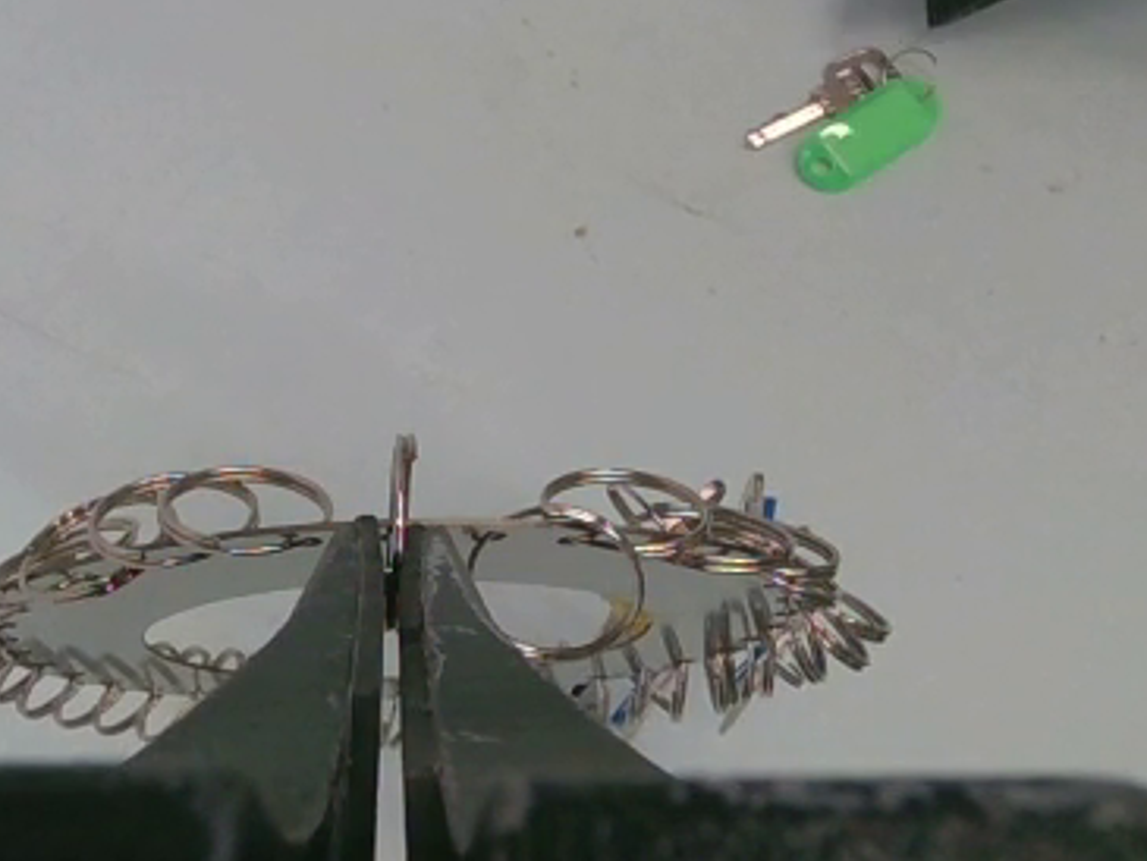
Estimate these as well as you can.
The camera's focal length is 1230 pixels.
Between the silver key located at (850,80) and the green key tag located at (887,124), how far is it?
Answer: Somewhere around 2.2 cm.
